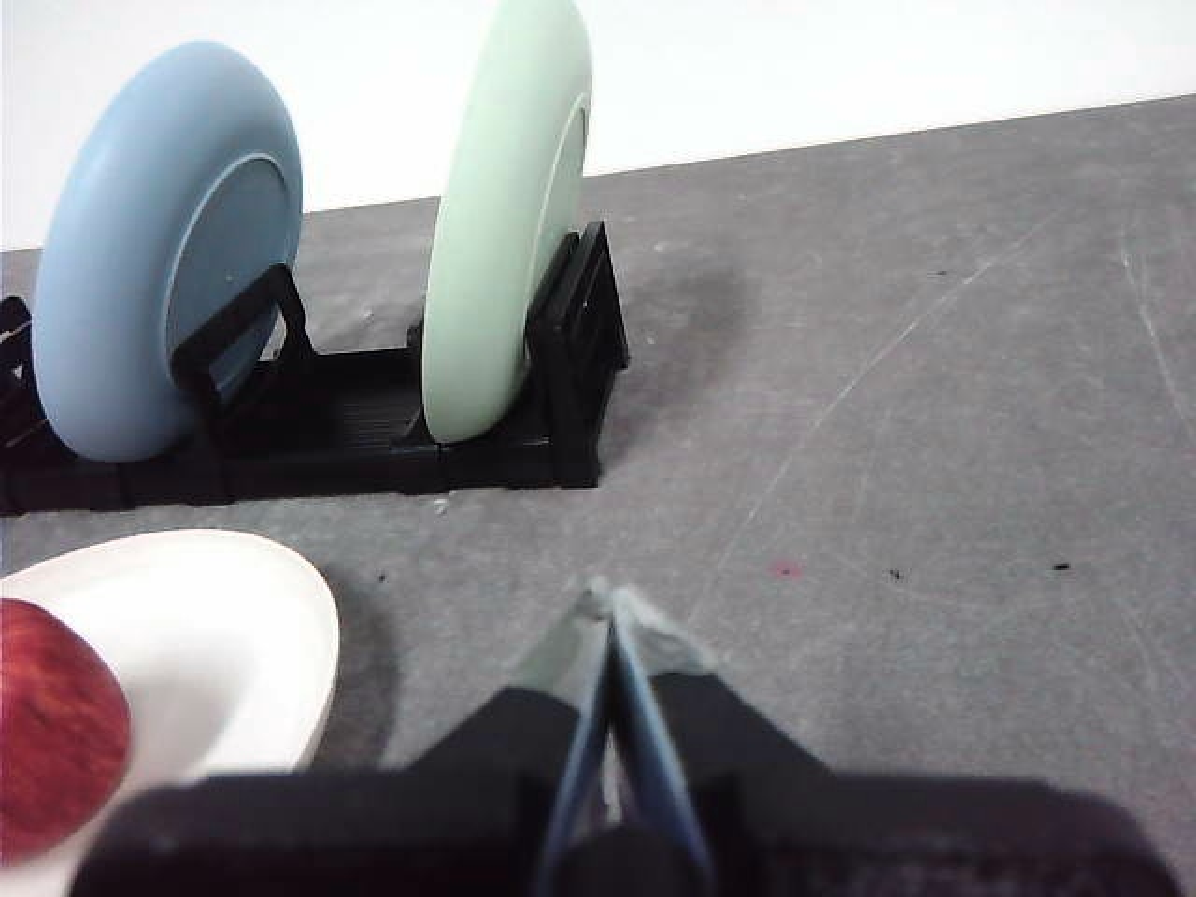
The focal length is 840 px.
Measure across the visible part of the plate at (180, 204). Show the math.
True size ≈ 17.9 cm
Opposite edges: (52, 429), (264, 77)
Size in pixels = sqrt((264 - 52)^2 + (429 - 77)^2) = 411 px
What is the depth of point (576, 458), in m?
0.361
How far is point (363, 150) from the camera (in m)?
0.775
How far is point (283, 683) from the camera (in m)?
0.283
